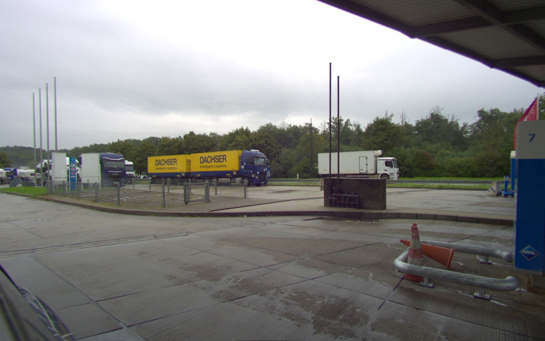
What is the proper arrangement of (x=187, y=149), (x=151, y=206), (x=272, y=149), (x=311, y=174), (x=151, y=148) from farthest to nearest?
(x=151, y=148) > (x=187, y=149) > (x=272, y=149) > (x=311, y=174) > (x=151, y=206)

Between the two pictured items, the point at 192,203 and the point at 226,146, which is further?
the point at 226,146

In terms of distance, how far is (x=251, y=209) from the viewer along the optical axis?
408 inches

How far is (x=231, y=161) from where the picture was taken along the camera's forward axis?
32102mm

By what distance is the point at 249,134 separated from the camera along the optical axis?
5788 centimetres

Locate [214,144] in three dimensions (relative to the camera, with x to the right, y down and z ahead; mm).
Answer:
(-11541, -5185, 60794)

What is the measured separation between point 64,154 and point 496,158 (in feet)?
150

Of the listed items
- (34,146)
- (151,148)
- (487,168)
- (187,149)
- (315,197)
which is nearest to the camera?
(315,197)

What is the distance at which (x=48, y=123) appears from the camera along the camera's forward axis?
88.1ft

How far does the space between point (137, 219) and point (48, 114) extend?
24821mm

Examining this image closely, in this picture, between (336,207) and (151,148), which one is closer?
(336,207)

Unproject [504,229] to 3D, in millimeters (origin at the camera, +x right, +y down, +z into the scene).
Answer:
(5808, 1435, 6968)

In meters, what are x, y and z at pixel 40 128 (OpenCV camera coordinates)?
(-22.79, -3.97, 28.33)

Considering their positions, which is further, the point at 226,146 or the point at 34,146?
the point at 226,146

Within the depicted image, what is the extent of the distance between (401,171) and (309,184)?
1784 centimetres

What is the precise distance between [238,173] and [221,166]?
2.62 meters

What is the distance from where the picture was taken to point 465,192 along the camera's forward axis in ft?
62.7

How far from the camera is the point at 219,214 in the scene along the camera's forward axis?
31.3 feet

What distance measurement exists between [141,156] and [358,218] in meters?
67.7

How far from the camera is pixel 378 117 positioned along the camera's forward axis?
4479cm

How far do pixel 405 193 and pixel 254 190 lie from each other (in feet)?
39.5

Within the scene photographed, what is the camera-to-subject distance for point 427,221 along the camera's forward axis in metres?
8.19

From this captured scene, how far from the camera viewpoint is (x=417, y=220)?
819cm
